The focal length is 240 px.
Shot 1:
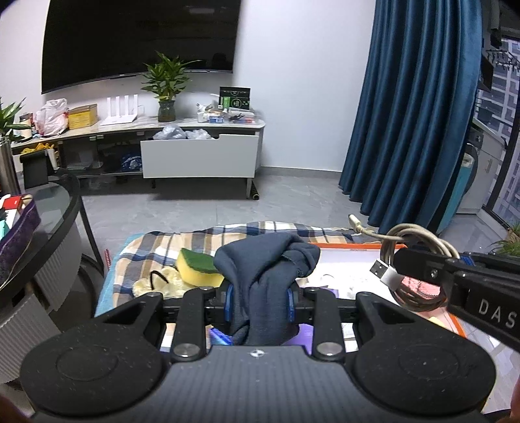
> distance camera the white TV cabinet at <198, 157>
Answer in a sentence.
From the lens, the white TV cabinet at <198, 157> is about 1185 mm away.
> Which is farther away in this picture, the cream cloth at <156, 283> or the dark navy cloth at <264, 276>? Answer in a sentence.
For the cream cloth at <156, 283> versus the dark navy cloth at <264, 276>, the deeper object is the cream cloth.
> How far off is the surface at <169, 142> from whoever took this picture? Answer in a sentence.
From the viewpoint of this photo, the surface at <169, 142> is 1110 mm away.
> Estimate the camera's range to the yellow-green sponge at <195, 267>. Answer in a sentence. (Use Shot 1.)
The estimated depth of the yellow-green sponge at <195, 267> from the camera is 322 mm.
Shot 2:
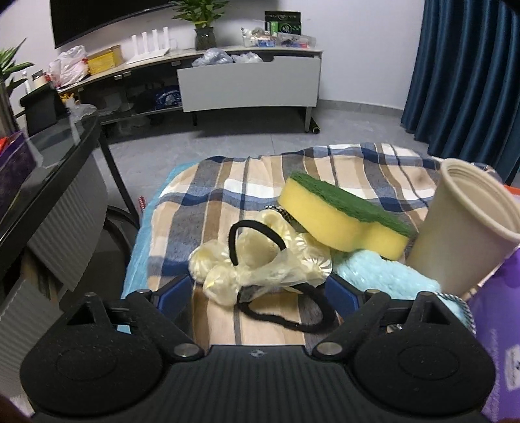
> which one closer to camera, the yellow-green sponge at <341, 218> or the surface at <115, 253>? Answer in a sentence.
Of the yellow-green sponge at <341, 218> and the surface at <115, 253>, the lower depth value goes to the yellow-green sponge at <341, 218>.
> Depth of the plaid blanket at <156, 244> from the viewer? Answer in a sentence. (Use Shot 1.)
The camera is separated from the plaid blanket at <156, 244> by 463 mm.
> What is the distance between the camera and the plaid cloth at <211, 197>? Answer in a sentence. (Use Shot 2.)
The camera is separated from the plaid cloth at <211, 197> by 250 mm.
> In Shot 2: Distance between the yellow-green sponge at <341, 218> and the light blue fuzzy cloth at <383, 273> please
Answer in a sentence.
The segment joining the yellow-green sponge at <341, 218> and the light blue fuzzy cloth at <383, 273> has a length of 53 mm.
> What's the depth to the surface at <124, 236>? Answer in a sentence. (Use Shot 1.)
The photo places the surface at <124, 236> at a depth of 1073 mm.
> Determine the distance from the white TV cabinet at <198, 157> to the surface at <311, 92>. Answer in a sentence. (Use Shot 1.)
Between the white TV cabinet at <198, 157> and the surface at <311, 92>, the distance is 966 mm.
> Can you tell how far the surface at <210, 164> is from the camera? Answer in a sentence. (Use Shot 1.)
The distance from the camera to the surface at <210, 164> comes out to 1224 mm.
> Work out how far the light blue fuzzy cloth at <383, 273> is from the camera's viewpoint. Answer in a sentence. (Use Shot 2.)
The depth at the light blue fuzzy cloth at <383, 273> is 153 mm.
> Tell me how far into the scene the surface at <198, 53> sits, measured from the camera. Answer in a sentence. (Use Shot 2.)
The surface at <198, 53> appears at a camera distance of 878 mm.
